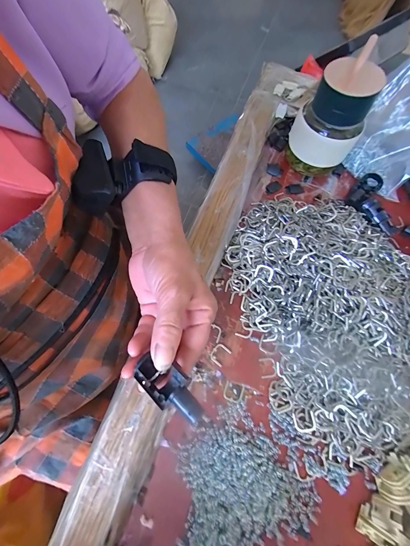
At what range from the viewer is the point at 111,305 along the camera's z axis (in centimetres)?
30.6

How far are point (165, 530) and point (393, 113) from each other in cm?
51.9

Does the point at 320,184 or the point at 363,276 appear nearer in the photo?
the point at 363,276

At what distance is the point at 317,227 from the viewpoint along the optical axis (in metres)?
0.27

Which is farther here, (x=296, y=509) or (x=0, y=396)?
(x=0, y=396)

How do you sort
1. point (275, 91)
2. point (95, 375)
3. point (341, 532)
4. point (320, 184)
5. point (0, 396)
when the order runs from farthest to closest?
point (275, 91) → point (320, 184) → point (95, 375) → point (0, 396) → point (341, 532)

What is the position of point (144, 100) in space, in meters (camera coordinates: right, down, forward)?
(-0.058, -0.167, 0.239)

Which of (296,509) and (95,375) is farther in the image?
(95,375)

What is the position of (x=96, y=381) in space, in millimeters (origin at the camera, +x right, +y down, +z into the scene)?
(-132, 132, 306)

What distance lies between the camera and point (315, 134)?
28.2 centimetres

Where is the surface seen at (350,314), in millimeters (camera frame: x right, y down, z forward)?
(134, 37, 229)

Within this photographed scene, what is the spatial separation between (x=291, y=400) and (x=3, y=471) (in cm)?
33.1

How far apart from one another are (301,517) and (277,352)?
0.421 ft

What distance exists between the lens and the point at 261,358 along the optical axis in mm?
251

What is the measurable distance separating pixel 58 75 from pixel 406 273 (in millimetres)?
374

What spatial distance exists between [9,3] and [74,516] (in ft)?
1.09

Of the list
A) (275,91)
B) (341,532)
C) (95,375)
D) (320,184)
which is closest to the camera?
(341,532)

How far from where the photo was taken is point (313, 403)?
0.23 metres

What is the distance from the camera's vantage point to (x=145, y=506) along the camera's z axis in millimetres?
204

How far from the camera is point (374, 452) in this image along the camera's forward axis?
0.730ft

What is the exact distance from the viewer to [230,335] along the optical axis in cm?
25.9

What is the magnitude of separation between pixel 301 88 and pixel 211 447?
48.2cm

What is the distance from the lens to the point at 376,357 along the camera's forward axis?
22.4 centimetres
